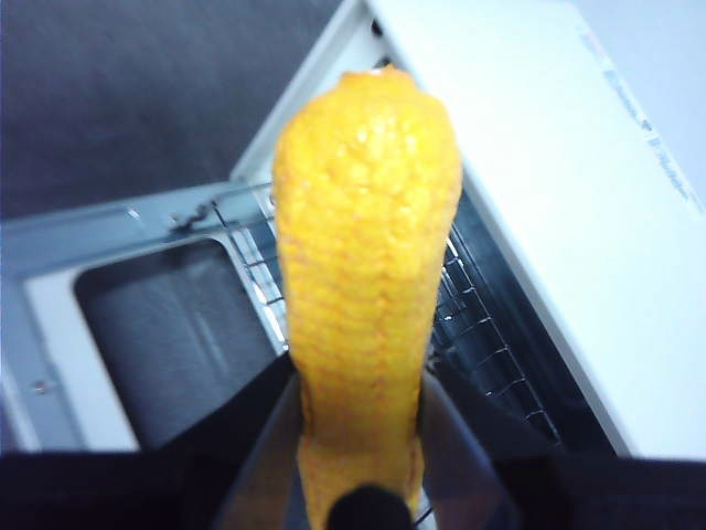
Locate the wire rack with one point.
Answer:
(470, 321)

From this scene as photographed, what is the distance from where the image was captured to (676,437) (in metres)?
0.20

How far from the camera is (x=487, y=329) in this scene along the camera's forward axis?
16.35 inches

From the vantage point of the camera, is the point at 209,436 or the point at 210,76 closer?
the point at 209,436

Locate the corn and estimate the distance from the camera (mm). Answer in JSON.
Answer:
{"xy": [366, 286], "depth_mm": 93}

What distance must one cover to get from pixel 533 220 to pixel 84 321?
246 mm

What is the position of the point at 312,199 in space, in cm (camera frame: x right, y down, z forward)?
(-0.9, -1.1, 8.9)

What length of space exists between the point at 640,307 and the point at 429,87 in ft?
0.45

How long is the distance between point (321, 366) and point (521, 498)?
0.06 meters

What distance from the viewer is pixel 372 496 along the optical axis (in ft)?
0.35

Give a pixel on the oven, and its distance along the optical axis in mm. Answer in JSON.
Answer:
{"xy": [574, 210], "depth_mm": 231}

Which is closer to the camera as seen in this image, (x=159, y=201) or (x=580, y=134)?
(x=580, y=134)

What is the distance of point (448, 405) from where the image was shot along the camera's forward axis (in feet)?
0.30

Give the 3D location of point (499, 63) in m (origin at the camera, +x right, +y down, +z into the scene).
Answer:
(0.068, -0.099, 0.247)

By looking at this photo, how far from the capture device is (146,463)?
0.06m

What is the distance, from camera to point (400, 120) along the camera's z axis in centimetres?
8.8

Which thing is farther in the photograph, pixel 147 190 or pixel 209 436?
pixel 147 190

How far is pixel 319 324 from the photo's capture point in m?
0.10

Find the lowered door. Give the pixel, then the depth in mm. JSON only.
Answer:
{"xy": [131, 321], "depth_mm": 297}

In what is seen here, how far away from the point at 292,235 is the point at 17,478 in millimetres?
55

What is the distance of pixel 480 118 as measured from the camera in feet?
0.72
